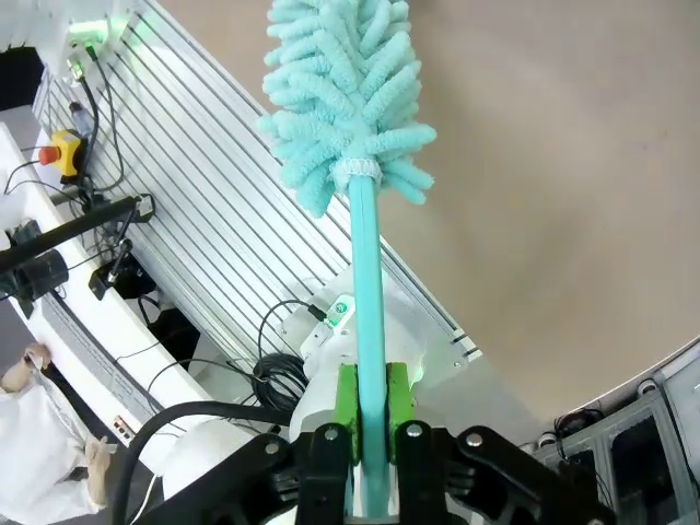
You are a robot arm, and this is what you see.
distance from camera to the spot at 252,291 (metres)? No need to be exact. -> 0.67
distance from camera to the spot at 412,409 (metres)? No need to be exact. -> 0.12
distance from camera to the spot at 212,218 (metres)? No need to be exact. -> 0.64
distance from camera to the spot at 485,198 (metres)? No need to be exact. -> 0.35
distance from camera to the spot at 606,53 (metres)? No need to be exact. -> 0.25
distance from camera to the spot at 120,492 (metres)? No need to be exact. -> 0.41
